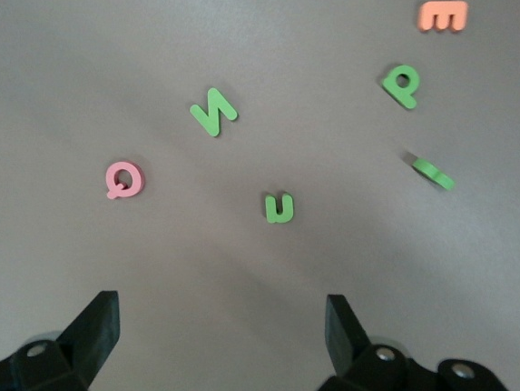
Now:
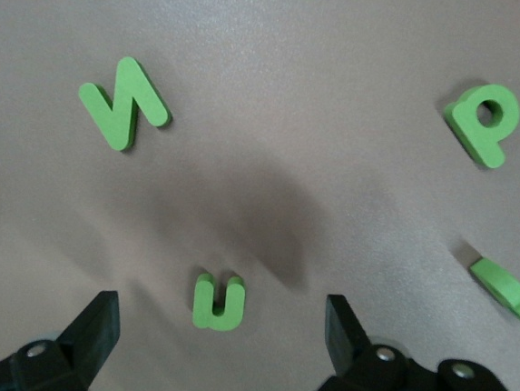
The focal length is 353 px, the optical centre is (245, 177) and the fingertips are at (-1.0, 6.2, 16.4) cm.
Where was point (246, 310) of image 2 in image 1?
[294, 208]
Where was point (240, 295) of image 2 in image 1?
[289, 201]
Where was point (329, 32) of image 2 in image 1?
[312, 53]
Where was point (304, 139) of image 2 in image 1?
[309, 112]
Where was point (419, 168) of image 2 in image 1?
[374, 116]
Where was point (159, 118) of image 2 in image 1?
[232, 116]
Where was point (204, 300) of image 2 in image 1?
[271, 207]
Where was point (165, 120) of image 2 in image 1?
[236, 116]
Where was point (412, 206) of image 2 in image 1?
[374, 137]
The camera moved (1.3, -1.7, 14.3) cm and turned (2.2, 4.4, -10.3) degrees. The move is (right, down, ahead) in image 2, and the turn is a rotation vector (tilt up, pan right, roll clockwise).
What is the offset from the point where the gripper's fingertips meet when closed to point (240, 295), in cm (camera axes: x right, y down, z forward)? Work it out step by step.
Same point in image 1: (289, 201)
Lens distortion: small
Without the rotation = (289, 201) rotated by (-2.2, -4.4, 10.3) degrees = (256, 219)
Parallax in y = 219 − 295 = -76 px
Pixels from centre = 219 − 177 = 42 px
Depth = (focal length × move down − pixels from centre × move ahead) / parallax = (353 × (-1.7) − 42 × 14.3) / (-76) = (-600.1 − 600.6) / (-76) = -1200.7 / (-76) = 15.8 cm
Right of the camera = (x − centre x) × depth / focal length = (240 − 245) × 15.8 / 353 = -0.2 cm
Down from the camera = (y − centre y) × depth / focal length = (295 − 177) × 15.8 / 353 = 5.3 cm
From the fingertips = (right, down, depth) − fingertips = (-0.2, 5.3, 15.8) − (-1.0, 6.2, 16.4) = (0.8, -0.9, -0.6) cm
Between the fingers? yes
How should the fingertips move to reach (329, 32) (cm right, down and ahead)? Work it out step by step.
Same point in image 1: (312, 53)
Lens distortion: small
Without the rotation = (312, 53) rotated by (-2.2, -4.4, 10.3) degrees = (303, 81)
Parallax in y = 81 − 32 = 49 px
Pixels from centre = 81 − 177 = -96 px
Depth = (focal length × move down − pixels from centre × move ahead) / parallax = (353 × (-1.7) − (-96) × 14.3) / 49 = (-600.1 − (-1372.8)) / 49 = 772.7 / 49 = 15.8 cm
Right of the camera = (x − centre x) × depth / focal length = (329 − 245) × 15.8 / 353 = 3.8 cm
Down from the camera = (y − centre y) × depth / focal length = (32 − 177) × 15.8 / 353 = -6.5 cm
From the fingertips = (right, down, depth) − fingertips = (3.8, -6.5, 15.8) − (-1.0, 6.2, 16.4) = (4.8, -12.7, -0.6) cm
Between the fingers? no
